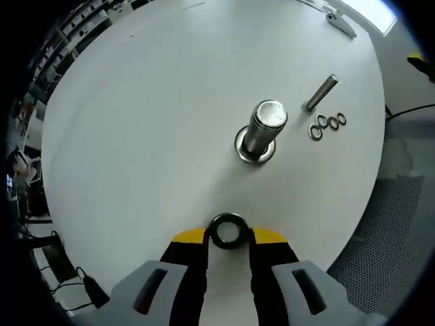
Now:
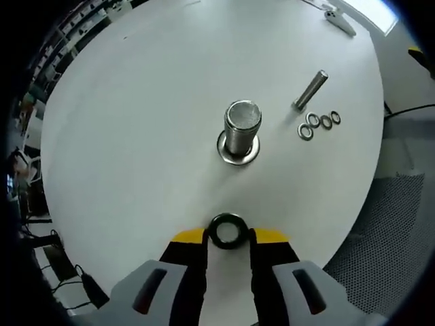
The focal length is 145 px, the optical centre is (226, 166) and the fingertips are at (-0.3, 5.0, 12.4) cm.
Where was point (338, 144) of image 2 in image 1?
[343, 145]
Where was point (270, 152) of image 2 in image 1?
[282, 152]
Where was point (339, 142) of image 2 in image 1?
[345, 143]
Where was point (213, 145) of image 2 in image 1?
[228, 144]
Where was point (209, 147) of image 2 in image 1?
[223, 146]
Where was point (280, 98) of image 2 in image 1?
[291, 100]
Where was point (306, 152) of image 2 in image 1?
[315, 153]
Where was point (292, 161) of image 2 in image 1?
[303, 160]
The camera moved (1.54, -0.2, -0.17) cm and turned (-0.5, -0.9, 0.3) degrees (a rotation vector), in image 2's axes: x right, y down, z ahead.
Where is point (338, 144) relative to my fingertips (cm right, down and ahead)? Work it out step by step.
Same point in image 1: (343, 145)
Lens distortion: too large to triangulate
Depth by eye ≈ 13.4 cm
Right of the camera ≈ 13.5 cm
Down from the camera ≈ -2.7 cm
From the fingertips = (right, down, depth) − fingertips = (13.5, -2.7, 13.4) − (-0.3, 5.0, 12.4) = (13.8, -7.7, 1.0) cm
Would closing now pinch that exact spot? no
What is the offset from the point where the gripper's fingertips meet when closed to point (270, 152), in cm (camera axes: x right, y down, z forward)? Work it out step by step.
Same point in image 1: (282, 152)
Lens distortion: too large to triangulate
Depth by eye ≈ 13.5 cm
Right of the camera ≈ 4.3 cm
Down from the camera ≈ -1.3 cm
From the fingertips = (right, down, depth) − fingertips = (4.3, -1.3, 13.5) − (-0.3, 5.0, 12.4) = (4.6, -6.3, 1.1) cm
Would closing now pinch that exact spot? no
